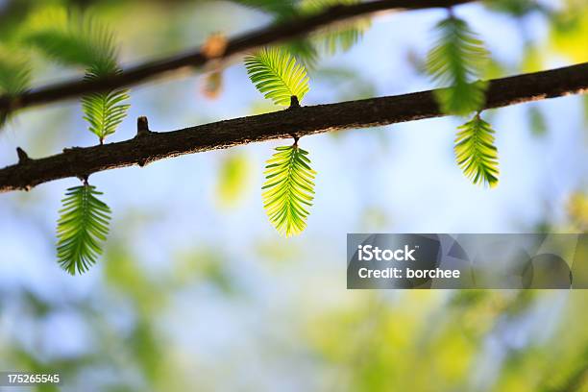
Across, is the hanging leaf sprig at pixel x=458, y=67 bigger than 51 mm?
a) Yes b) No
b)

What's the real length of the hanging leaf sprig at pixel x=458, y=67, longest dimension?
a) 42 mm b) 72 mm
a)

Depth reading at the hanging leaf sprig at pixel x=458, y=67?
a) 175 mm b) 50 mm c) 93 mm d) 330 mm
d)

